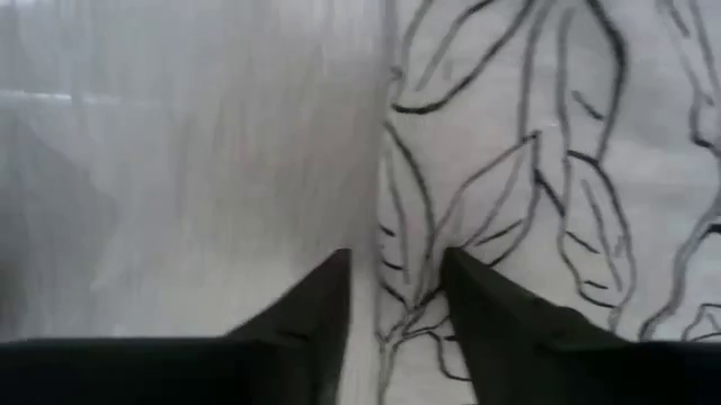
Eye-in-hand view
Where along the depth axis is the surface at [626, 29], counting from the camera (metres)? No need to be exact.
0.09 m
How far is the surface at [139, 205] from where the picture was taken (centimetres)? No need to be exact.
10 cm
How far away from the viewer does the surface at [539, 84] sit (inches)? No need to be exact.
4 in
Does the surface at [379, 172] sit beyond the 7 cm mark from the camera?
Yes
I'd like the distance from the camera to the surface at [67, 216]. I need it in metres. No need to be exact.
0.10 m
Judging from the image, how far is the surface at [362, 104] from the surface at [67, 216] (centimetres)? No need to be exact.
9 cm
